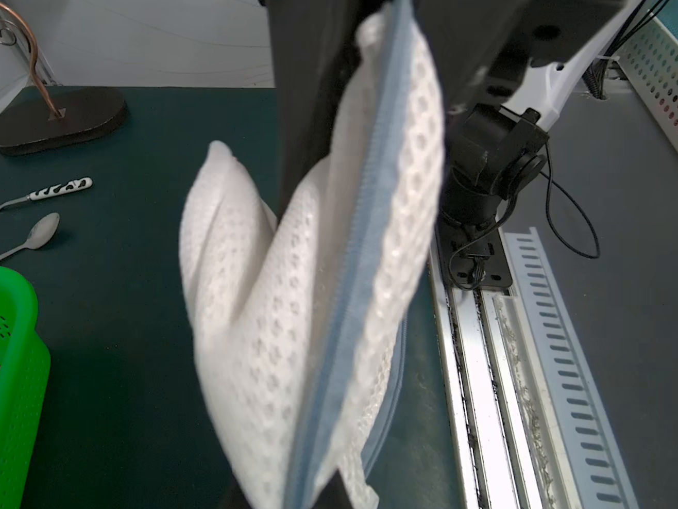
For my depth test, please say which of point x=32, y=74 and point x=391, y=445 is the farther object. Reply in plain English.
Probably point x=32, y=74.

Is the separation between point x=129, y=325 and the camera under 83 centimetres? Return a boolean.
True

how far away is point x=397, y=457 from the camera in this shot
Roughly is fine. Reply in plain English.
It's about 32 centimetres away.

